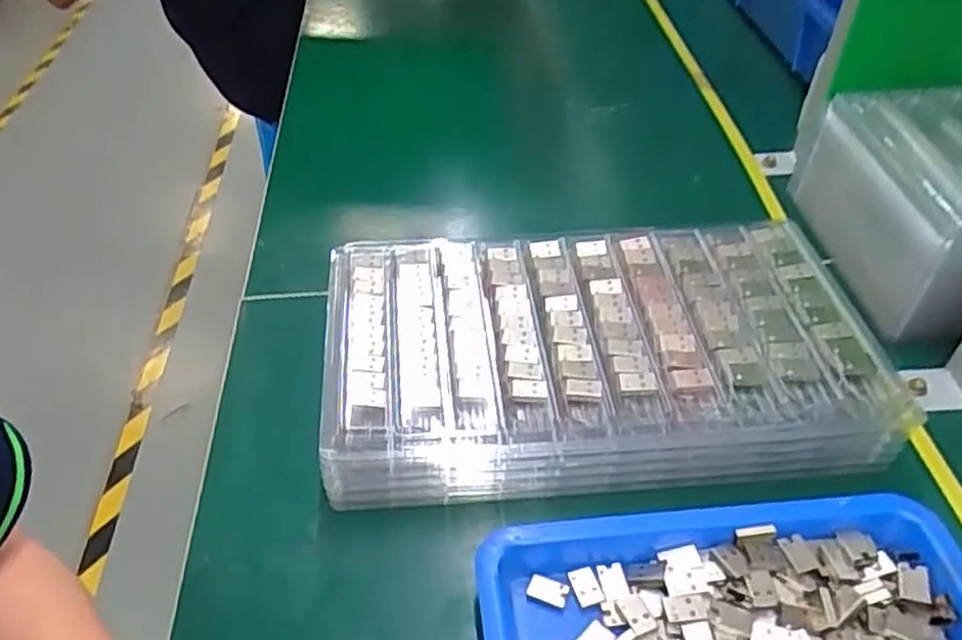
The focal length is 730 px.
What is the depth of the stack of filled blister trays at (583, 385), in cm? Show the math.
Edge pixels: (321, 435), (918, 404)
Physical span ~ 34.6 cm
Apparent span = sqrt((918 - 321)**2 + (435 - 404)**2) = 598 px
Depth = focal length * physical span / apparent span = 730 * 34.6 / 598 = 42.2 cm
